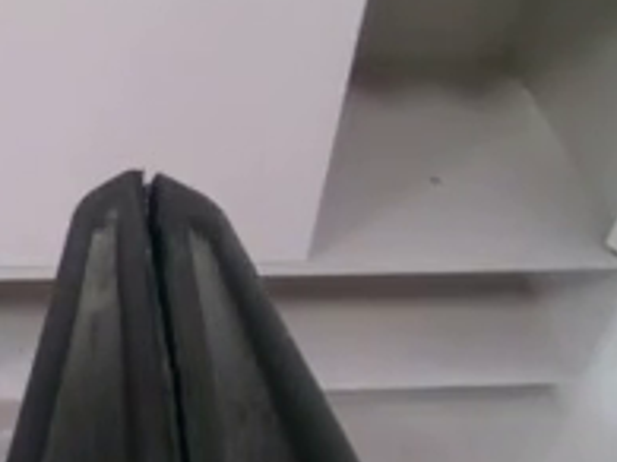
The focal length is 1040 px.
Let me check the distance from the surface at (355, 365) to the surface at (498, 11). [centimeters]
~38.4 centimeters
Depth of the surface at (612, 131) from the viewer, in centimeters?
~94.1 centimeters
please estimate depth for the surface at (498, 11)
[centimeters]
~108.8 centimeters
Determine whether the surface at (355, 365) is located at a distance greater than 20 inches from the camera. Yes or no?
yes
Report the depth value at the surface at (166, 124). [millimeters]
~721 millimeters
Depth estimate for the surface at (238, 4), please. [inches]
~26.5 inches
